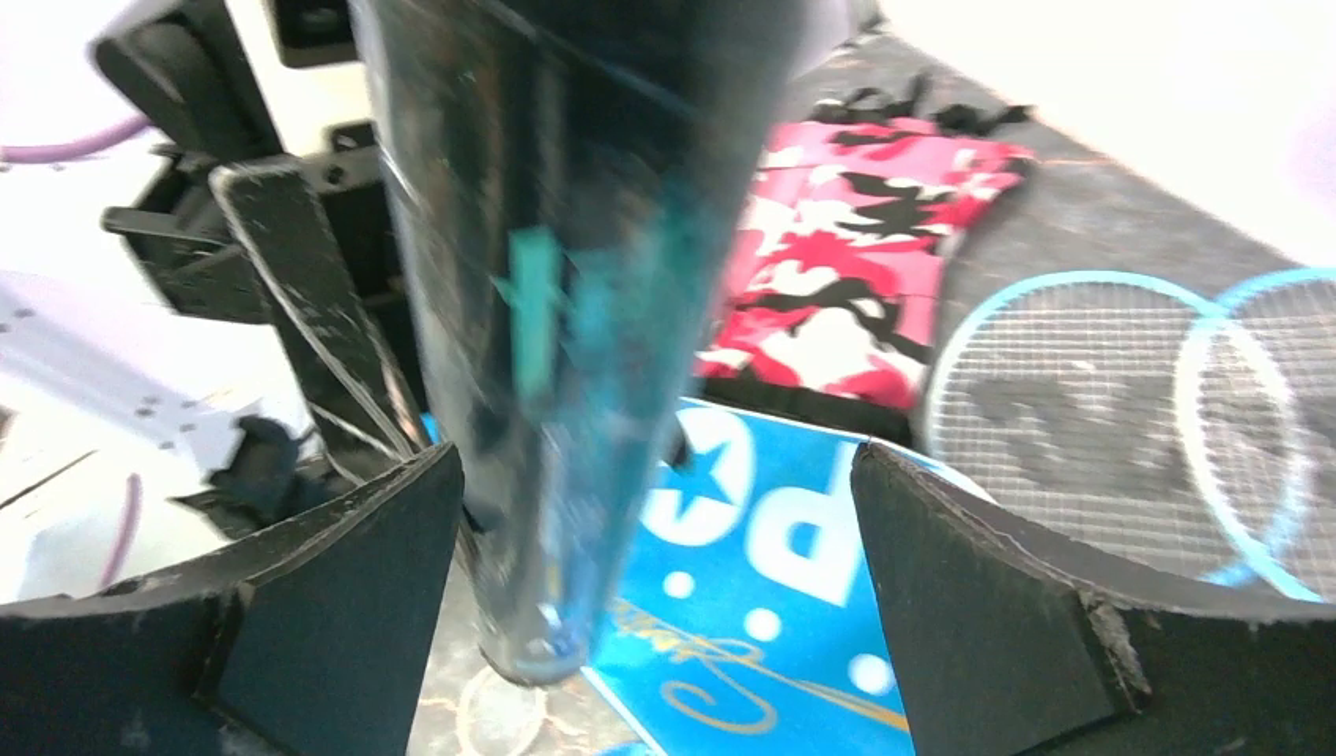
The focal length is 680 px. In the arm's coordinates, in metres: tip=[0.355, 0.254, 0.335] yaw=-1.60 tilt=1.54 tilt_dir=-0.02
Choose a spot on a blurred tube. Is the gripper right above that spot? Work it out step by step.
Blurred tube: pixel (552, 284)
Where the gripper would land: (847, 722)
Offset right in the picture ≈ -0.002 m
Offset up in the picture ≈ 0.008 m
Picture right, in the arm's axes = (cos(yaw), sin(yaw)) = (cos(-1.60), sin(-1.60)) = (-0.029, -1.000)
Picture up, in the arm's axes = (-sin(yaw), cos(yaw)) = (1.000, -0.029)
Move = offset right × picture right + offset up × picture up = -0.002 × (-0.029, -1.000) + 0.008 × (1.000, -0.029) = (0.008, 0.002) m
Target = tip + move = (0.355, 0.254) + (0.008, 0.002) = (0.363, 0.256) m
Length of the move = √(0.008² + 0.002²) = 0.008 m
Lined up (within 0.02 m)? 0.008 < 0.02, so yes
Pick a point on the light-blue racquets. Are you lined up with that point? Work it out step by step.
Light-blue racquets: pixel (1087, 410)
Where the gripper would land: (847, 722)
Offset right in the picture ≈ 0.181 m
Offset up in the picture ≈ 0.172 m
Picture right, in the arm's axes = (cos(yaw), sin(yaw)) = (cos(-1.60), sin(-1.60)) = (-0.029, -1.000)
Picture up, in the arm's axes = (-sin(yaw), cos(yaw)) = (1.000, -0.029)
Move = offset right × picture right + offset up × picture up = 0.181 × (-0.029, -1.000) + 0.172 × (1.000, -0.029) = (0.167, -0.186) m
Target = tip + move = (0.355, 0.254) + (0.167, -0.186) = (0.522, 0.068) m
Length of the move = √(0.167² + (-0.186)²) = 0.250 m
Lined up (within 0.02 m)? 0.250 ≥ 0.02, so no
